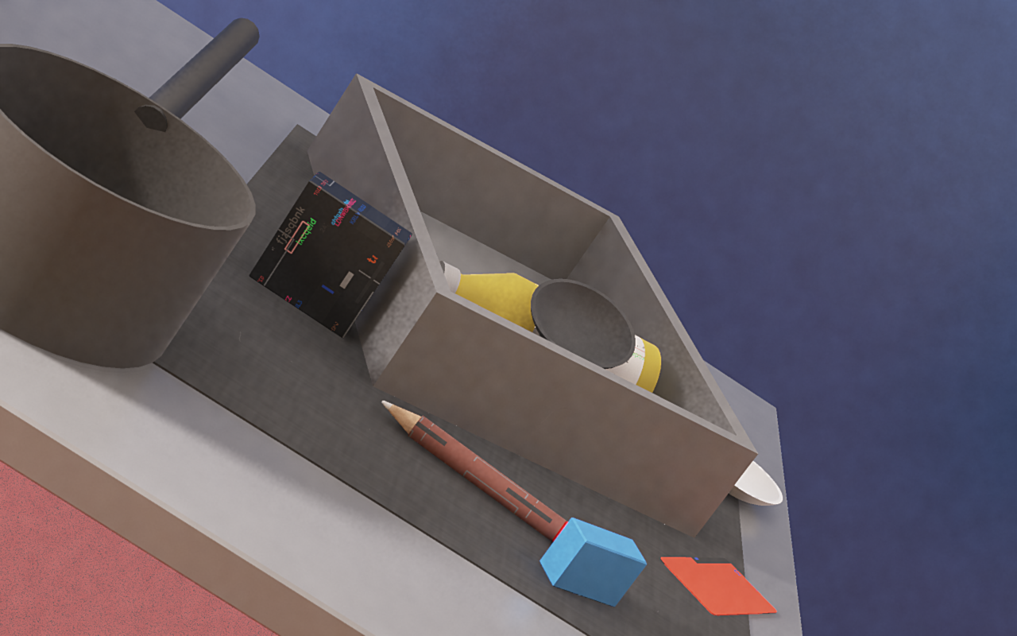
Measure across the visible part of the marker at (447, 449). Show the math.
Physical span ≈ 13.4 cm
Edges: (382, 401), (560, 532)
Span in pixels = √((560 − 382)² + (532 − 401)²) = 221 px
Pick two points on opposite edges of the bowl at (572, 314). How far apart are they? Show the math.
Physical span ≈ 8.0 cm
Edges: (532, 294), (635, 346)
Span in pixels = √((635 − 532)² + (346 − 294)²) = 115 px
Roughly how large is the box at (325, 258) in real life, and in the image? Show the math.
Physical span ≈ 8.2 cm
Edges: (294, 306), (364, 202)
Span in pixels = √((364 − 294)² + (306 − 202)²) = 125 px
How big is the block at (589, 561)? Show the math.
Physical span ≈ 5.4 cm
Edges: (550, 547), (634, 578)
Span in pixels = √((634 − 550)² + (578 − 547)²) = 90 px
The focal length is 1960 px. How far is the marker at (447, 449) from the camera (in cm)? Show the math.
Depth = focal length × physical span ÷ span in pixels = 1960 × 13.4 ÷ 221 = 118.8 cm
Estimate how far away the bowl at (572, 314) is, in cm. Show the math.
Depth = focal length × physical span ÷ span in pixels = 1960 × 8.0 ÷ 115 = 136.3 cm
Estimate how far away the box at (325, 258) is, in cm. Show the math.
Depth = focal length × physical span ÷ span in pixels = 1960 × 8.2 ÷ 125 = 128.6 cm
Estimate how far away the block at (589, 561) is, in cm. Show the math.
Depth = focal length × physical span ÷ span in pixels = 1960 × 5.4 ÷ 90 = 117.6 cm
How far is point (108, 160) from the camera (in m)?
1.145
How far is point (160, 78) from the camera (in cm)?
150.4
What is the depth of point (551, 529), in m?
1.183
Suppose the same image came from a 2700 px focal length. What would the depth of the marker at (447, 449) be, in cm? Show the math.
Depth = focal length × physical span ÷ span in pixels = 2700 × 13.4 ÷ 221 = 163.7 cm
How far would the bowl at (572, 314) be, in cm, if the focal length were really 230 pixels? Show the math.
Depth = focal length × physical span ÷ span in pixels = 230 × 8.0 ÷ 115 = 16.0 cm
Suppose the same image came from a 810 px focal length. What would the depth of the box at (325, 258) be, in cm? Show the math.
Depth = focal length × physical span ÷ span in pixels = 810 × 8.2 ÷ 125 = 53.1 cm
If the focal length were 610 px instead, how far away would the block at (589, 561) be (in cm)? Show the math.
Depth = focal length × physical span ÷ span in pixels = 610 × 5.4 ÷ 90 = 36.6 cm
